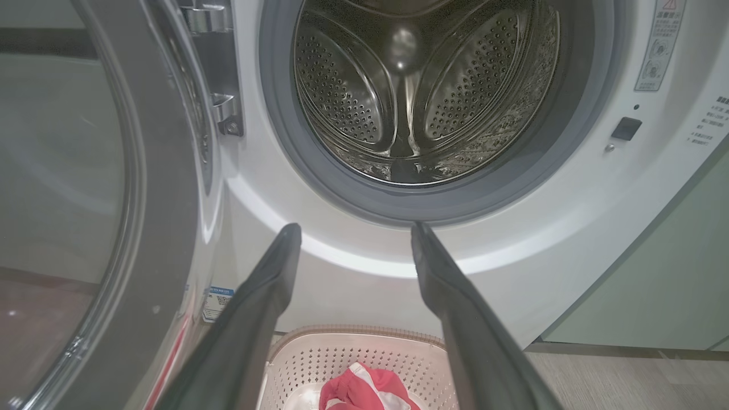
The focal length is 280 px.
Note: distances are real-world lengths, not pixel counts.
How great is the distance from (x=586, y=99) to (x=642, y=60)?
0.177ft

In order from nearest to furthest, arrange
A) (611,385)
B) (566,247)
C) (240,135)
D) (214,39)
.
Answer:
(214,39) < (240,135) < (566,247) < (611,385)

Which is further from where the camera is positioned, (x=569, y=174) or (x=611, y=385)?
(x=611, y=385)

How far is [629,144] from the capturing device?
0.287 m

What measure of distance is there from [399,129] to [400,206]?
39.7 centimetres

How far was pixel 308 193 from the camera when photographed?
0.351 metres

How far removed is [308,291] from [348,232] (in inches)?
5.07

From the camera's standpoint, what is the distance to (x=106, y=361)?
0.187 metres

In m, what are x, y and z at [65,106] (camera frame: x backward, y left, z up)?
(-0.290, 0.335, 0.123)

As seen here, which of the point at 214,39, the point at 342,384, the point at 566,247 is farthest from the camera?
the point at 342,384

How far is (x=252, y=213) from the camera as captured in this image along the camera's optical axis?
0.349m

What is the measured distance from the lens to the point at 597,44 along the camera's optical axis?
0.234 meters

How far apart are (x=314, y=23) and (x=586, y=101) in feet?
1.675

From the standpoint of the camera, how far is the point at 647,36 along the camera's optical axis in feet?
0.747

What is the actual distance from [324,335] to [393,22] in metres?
0.605

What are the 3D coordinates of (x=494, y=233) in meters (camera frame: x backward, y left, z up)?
(-0.374, -0.175, -0.022)

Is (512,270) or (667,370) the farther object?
(667,370)

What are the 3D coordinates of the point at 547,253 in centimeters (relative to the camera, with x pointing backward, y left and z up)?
(-36.5, -24.2, -4.9)

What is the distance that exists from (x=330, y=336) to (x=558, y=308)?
36.9 centimetres

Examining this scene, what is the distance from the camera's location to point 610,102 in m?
0.266

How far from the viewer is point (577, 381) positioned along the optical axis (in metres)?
0.570

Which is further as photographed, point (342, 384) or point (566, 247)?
point (342, 384)

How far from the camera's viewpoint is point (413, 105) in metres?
0.667
